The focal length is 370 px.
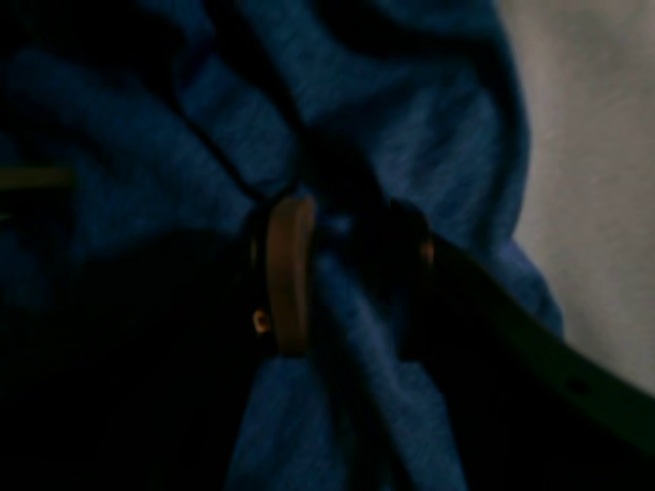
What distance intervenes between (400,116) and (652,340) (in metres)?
0.157

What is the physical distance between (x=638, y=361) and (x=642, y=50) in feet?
0.454

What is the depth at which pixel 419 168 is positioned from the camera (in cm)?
12.0

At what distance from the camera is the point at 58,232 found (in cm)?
11.5

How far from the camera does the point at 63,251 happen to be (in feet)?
0.371

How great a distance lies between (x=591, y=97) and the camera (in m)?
0.152

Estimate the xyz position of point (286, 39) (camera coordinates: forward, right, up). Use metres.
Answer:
(0.120, -0.013, 0.065)

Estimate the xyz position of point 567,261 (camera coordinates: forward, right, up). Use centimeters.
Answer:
(15.3, 10.2, -0.7)

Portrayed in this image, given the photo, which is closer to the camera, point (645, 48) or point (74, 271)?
point (74, 271)

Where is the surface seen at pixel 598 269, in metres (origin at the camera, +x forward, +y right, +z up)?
(0.156, 0.118, -0.011)

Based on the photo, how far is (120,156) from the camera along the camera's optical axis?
0.118 m

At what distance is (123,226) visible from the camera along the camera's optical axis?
113mm

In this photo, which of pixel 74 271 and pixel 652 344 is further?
pixel 652 344

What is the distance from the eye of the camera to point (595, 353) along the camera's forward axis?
0.157m

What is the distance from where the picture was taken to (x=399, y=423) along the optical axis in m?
0.117

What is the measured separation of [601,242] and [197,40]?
17.4cm

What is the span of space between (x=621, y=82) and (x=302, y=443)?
196 mm

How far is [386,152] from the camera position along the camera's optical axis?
11.8 cm

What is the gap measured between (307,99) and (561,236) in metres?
0.118

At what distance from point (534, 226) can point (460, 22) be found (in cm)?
8.3
